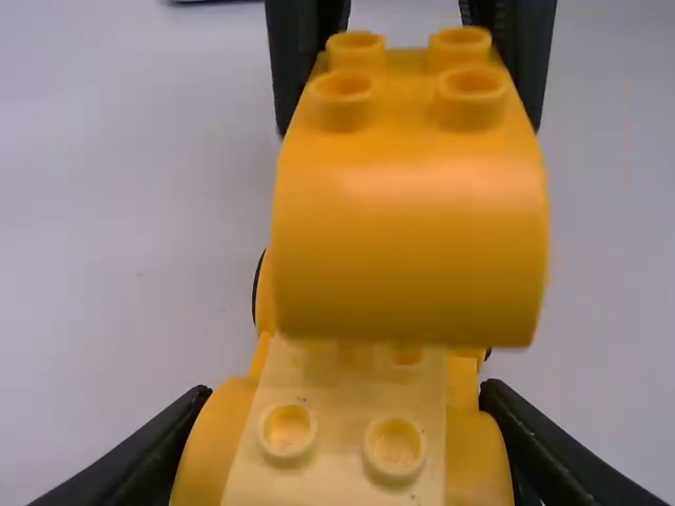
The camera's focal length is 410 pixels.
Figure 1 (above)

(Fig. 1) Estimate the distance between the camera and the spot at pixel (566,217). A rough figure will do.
16 centimetres

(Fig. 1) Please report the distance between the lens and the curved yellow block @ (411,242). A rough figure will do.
5 centimetres

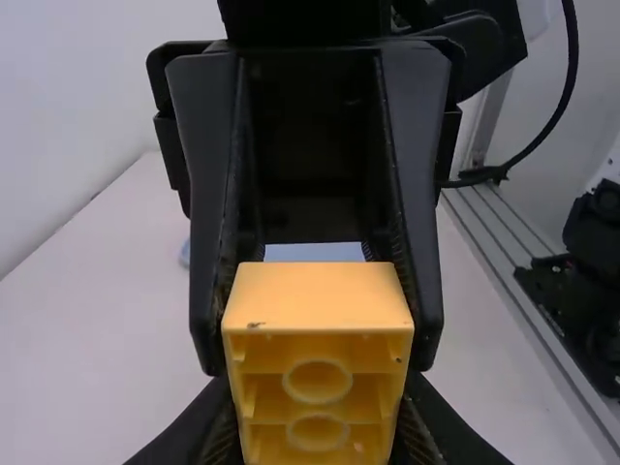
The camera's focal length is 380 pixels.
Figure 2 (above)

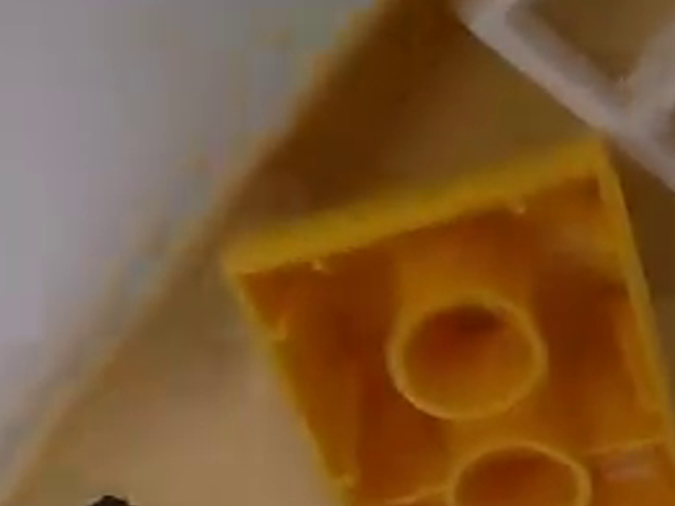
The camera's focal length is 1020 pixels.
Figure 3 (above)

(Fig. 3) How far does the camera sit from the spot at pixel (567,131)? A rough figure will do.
10 centimetres

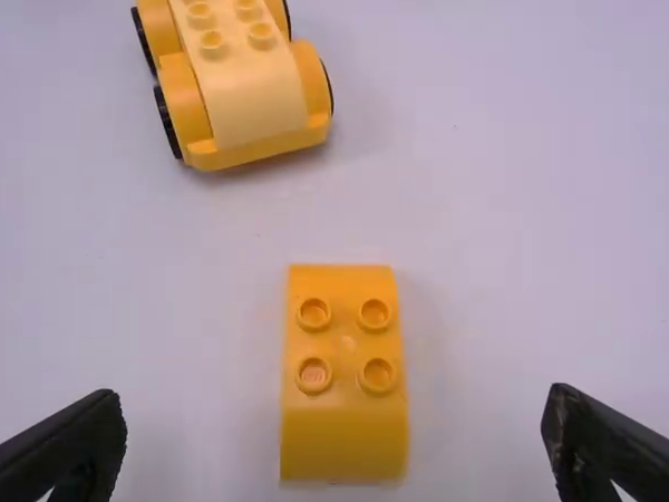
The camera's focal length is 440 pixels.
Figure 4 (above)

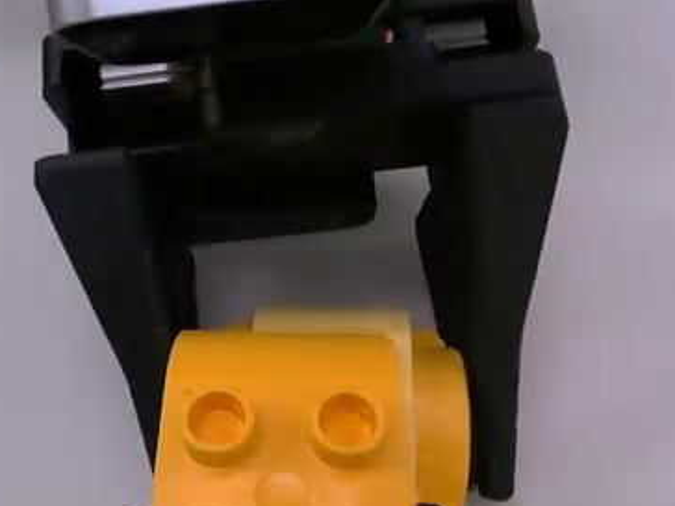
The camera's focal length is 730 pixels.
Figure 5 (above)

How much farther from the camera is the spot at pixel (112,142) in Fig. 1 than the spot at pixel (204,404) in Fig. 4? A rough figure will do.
8 centimetres

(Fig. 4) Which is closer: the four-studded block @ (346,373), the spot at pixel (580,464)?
the spot at pixel (580,464)

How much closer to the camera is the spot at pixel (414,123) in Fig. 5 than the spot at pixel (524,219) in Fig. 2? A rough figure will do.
58 centimetres

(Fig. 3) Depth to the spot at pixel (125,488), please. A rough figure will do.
13 centimetres

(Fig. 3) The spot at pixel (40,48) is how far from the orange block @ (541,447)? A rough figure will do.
6 centimetres

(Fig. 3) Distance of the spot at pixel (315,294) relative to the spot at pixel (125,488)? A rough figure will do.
5 centimetres

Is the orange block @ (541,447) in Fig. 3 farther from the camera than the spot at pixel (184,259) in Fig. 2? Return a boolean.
false

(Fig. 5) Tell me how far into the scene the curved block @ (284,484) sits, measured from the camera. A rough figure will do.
9 centimetres

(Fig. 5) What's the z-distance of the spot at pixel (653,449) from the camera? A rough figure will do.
17 centimetres

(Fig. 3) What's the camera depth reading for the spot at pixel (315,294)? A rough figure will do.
10 centimetres

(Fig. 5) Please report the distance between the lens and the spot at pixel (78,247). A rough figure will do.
13 centimetres

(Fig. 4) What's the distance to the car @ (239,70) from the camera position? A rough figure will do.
14 centimetres

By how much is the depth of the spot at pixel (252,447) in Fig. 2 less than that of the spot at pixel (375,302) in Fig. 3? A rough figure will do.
2 centimetres

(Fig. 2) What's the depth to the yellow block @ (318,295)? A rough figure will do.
7 centimetres

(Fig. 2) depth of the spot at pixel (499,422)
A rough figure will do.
37 centimetres

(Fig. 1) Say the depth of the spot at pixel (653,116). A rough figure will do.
20 centimetres

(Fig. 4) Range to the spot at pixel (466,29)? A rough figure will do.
22 centimetres

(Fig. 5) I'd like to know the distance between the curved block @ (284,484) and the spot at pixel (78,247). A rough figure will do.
7 centimetres

